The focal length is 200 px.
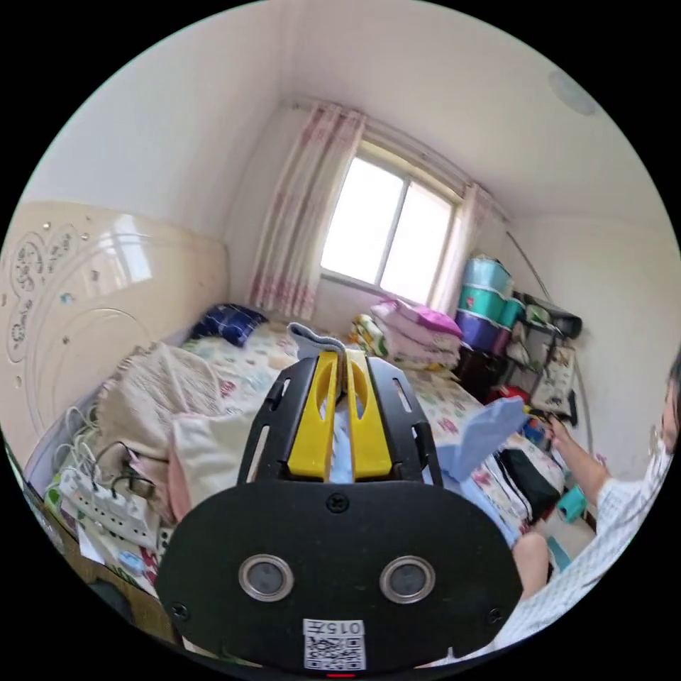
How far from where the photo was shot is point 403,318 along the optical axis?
1.51 m

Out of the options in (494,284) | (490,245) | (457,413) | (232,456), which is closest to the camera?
(232,456)

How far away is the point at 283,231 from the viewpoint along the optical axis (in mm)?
1605

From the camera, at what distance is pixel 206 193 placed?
3.329 ft

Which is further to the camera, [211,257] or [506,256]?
[506,256]

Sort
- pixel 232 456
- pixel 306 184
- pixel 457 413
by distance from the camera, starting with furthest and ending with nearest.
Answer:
pixel 306 184, pixel 457 413, pixel 232 456

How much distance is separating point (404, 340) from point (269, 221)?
5.265 ft

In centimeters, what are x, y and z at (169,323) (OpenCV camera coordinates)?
(-97.0, -13.4, 85.9)

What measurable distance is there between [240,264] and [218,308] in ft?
1.98

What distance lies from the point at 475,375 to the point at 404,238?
1.85m

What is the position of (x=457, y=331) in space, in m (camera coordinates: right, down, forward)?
(1.039, -0.139, 1.622)

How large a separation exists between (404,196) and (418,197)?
0.23 meters

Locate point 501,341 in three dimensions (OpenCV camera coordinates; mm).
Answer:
(1879, -65, 1899)

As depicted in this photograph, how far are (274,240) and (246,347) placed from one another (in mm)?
1080

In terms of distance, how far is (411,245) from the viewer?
2.26 metres

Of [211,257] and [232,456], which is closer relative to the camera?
[232,456]

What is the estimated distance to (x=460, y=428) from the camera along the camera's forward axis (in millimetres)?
1008

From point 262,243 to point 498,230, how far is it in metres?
3.21

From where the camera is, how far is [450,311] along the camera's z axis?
85.15 inches

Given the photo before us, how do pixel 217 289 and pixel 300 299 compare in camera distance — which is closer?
pixel 217 289

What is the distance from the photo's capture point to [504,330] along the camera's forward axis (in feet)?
6.11

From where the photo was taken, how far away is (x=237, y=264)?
5.721ft

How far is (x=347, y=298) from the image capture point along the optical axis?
208.4 cm
